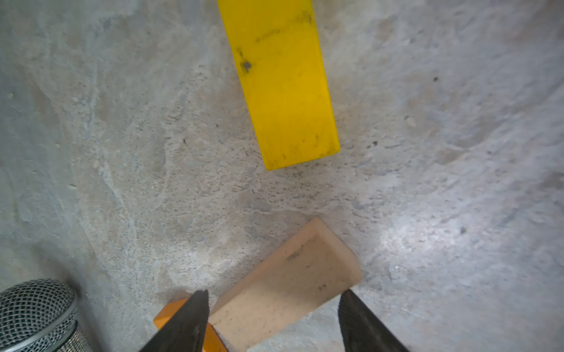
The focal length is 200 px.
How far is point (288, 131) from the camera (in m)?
0.072
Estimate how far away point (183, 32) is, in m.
0.084
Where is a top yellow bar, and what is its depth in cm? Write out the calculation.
Location: (271, 30)
Opposite edges: (242, 85), (323, 65)
Apparent size = sqrt((323 - 242)^2 + (85 - 65)^2) = 83 px
Actual size ≈ 2.9 cm
Depth = focal length * actual size / apparent size = 200 * 2.9 / 83 = 7.0 cm
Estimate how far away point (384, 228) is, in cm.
8.8
